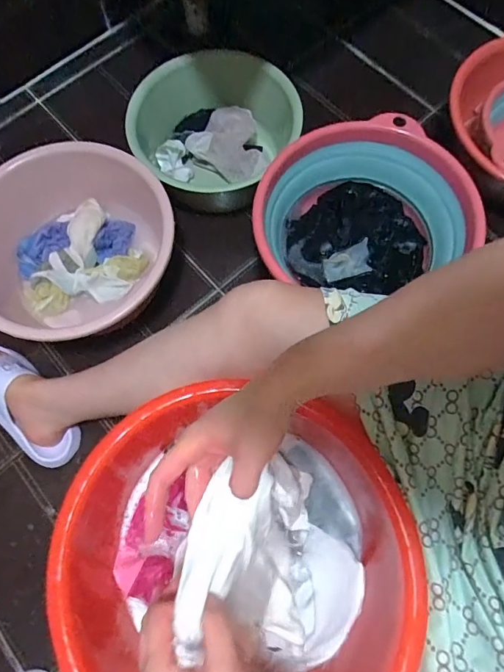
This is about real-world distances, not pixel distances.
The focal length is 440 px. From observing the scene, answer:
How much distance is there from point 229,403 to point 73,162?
0.623m

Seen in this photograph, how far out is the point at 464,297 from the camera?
316 mm

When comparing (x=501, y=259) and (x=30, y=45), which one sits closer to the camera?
(x=501, y=259)

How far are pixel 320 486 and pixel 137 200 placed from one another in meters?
0.597

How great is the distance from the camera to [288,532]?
54.2 centimetres

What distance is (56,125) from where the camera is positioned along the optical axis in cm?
94.7

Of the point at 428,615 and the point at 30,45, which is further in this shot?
the point at 30,45

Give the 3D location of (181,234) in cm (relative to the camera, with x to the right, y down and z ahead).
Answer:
(-15.2, -21.9, 93.7)

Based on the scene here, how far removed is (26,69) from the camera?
3.301ft

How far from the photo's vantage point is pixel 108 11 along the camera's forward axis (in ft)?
3.261

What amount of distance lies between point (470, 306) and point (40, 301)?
2.337ft

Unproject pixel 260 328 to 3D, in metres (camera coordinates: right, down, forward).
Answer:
(0.009, -0.008, 0.465)

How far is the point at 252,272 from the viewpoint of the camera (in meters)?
0.813

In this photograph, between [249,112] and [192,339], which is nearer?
[192,339]

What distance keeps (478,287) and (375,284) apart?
1.527ft

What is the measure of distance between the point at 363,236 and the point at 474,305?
0.505 m

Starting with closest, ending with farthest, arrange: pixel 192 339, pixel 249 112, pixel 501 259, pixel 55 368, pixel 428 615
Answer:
pixel 501 259
pixel 428 615
pixel 192 339
pixel 55 368
pixel 249 112

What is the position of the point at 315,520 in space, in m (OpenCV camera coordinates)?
(0.078, 0.228, 0.540)

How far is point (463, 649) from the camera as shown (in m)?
0.402

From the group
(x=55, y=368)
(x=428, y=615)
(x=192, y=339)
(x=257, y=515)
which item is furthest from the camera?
(x=55, y=368)

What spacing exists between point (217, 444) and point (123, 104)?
0.973 metres

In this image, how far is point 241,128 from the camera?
2.789ft

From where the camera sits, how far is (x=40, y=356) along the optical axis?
0.770 meters
